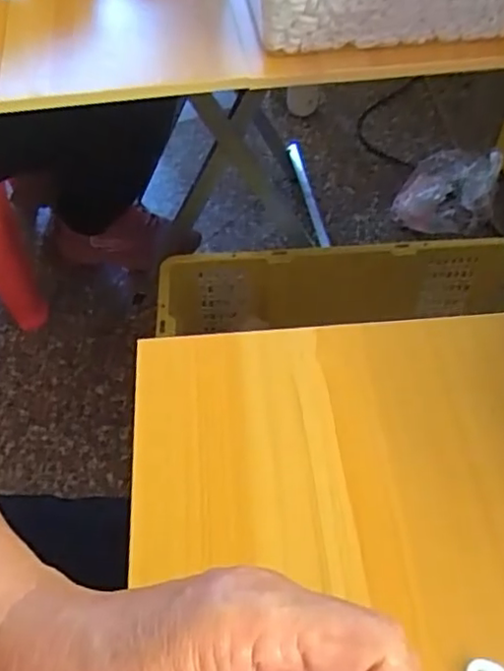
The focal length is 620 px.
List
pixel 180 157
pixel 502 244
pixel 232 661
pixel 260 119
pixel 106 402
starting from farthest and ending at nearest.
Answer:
pixel 180 157 > pixel 260 119 > pixel 106 402 > pixel 502 244 > pixel 232 661

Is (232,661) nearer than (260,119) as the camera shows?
Yes

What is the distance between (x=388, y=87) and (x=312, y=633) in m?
1.263

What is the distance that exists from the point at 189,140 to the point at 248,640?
4.073 ft

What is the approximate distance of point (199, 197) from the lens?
0.960 metres

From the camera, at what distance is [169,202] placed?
4.022 feet

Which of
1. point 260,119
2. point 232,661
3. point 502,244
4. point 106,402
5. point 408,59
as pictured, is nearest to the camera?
point 232,661

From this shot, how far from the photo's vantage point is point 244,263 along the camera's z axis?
803 millimetres

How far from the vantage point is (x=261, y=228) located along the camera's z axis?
44.90 inches

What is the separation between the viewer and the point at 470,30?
1.858 ft

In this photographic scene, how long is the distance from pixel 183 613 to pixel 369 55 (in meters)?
0.523

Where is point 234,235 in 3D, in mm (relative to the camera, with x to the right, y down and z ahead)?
(-32, -189, 1151)

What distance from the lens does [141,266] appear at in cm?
106.6

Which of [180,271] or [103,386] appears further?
[103,386]

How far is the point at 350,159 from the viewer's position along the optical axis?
1212 mm

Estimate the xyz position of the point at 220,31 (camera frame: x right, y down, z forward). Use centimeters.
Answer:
(-3.0, -29.8, 58.6)

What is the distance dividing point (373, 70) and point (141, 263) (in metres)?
0.600

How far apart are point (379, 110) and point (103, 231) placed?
687 millimetres

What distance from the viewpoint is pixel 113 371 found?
0.988 meters

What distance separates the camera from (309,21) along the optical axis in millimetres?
534

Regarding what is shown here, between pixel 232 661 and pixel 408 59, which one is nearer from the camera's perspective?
pixel 232 661

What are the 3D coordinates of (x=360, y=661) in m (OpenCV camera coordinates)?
(0.030, 0.089, 0.177)

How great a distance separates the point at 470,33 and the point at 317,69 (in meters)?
0.154
